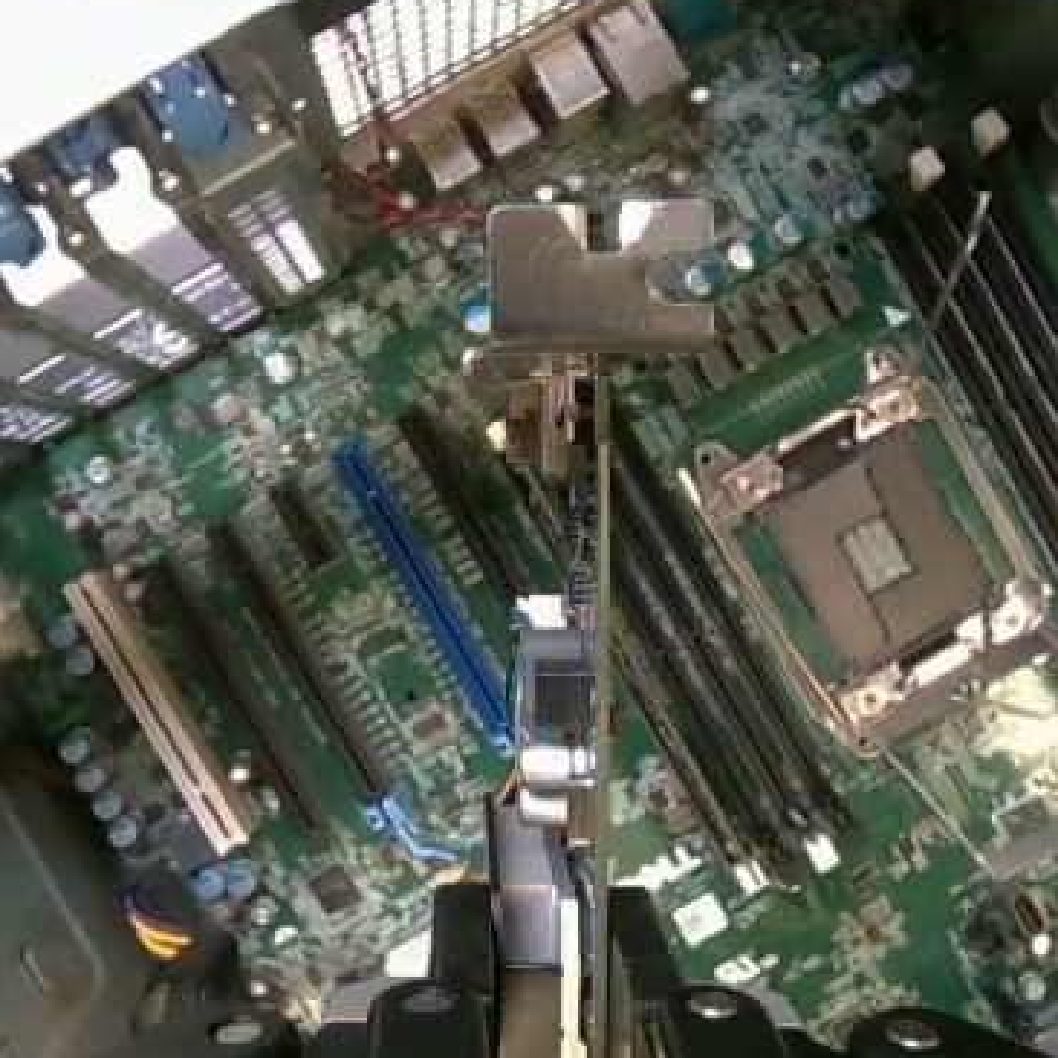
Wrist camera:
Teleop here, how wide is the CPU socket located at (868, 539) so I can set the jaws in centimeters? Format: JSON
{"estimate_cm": 7.7}
